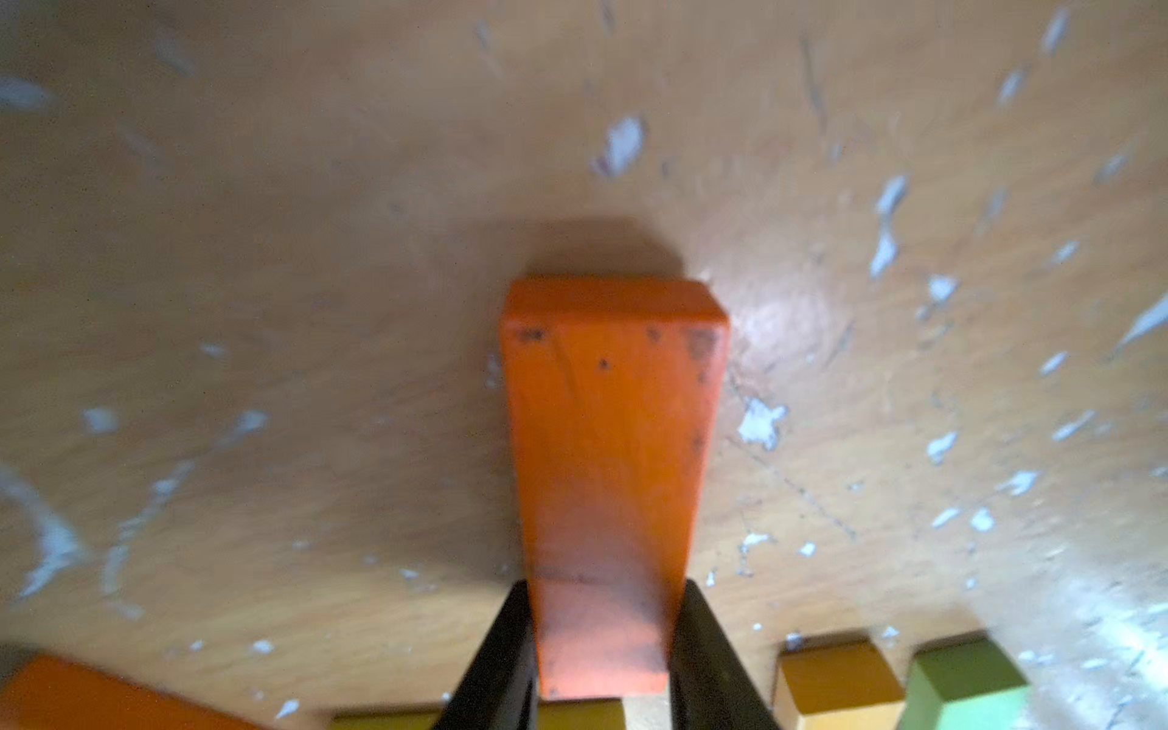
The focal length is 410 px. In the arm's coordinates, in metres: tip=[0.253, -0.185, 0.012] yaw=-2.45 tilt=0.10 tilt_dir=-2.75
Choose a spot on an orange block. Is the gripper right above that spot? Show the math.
Orange block: pixel (609, 472)
Going straight down, the gripper lands at: (598, 600)
Offset right in the picture: about 0.001 m
Offset up in the picture: about 0.046 m
Picture right, in the arm's axes = (cos(yaw), sin(yaw)) = (cos(-2.45), sin(-2.45)) = (-0.770, -0.638)
Picture up, in the arm's axes = (-sin(yaw), cos(yaw)) = (0.638, -0.770)
Move = offset right * picture right + offset up * picture up = 0.001 * (-0.770, -0.638) + 0.046 * (0.638, -0.770) = (0.029, -0.036) m
New position = tip + move = (0.253, -0.185) + (0.029, -0.036) = (0.282, -0.221) m
Distance to move = sqrt(0.029^2 + (-0.036)^2) = 0.046 m
Lined up (within 0.02 m)? 0.046 >= 0.02, so no
